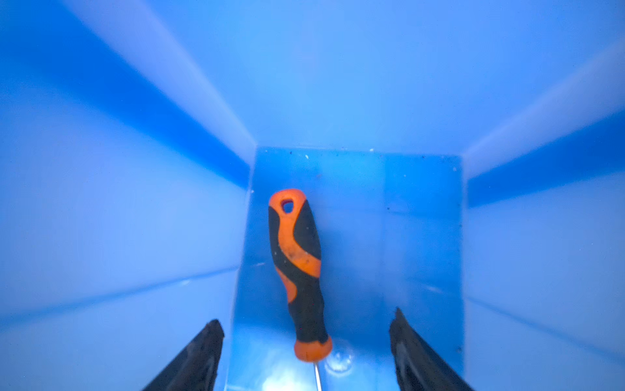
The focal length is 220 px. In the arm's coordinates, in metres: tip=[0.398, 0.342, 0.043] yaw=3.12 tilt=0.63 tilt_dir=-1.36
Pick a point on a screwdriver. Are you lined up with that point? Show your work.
Screwdriver: pixel (297, 271)
Going straight down, the gripper lands at: (309, 317)
Gap right in the image ≈ -0.006 m
Gap up in the image ≈ 0.021 m
Image right, in the arm's axes = (cos(yaw), sin(yaw)) = (cos(3.12), sin(3.12)) = (-1.000, 0.022)
Image up, in the arm's axes = (-sin(yaw), cos(yaw)) = (-0.022, -1.000)
Move = gap right * image right + gap up * image up = -0.006 * (-1.000, 0.022) + 0.021 * (-0.022, -1.000) = (0.006, -0.021) m
Goal = tip + move = (0.398, 0.342) + (0.006, -0.021) = (0.404, 0.321) m
Length of the move = sqrt(0.006^2 + (-0.021)^2) = 0.022 m
Lined up (within 0.02 m)? 0.022 >= 0.02, so no
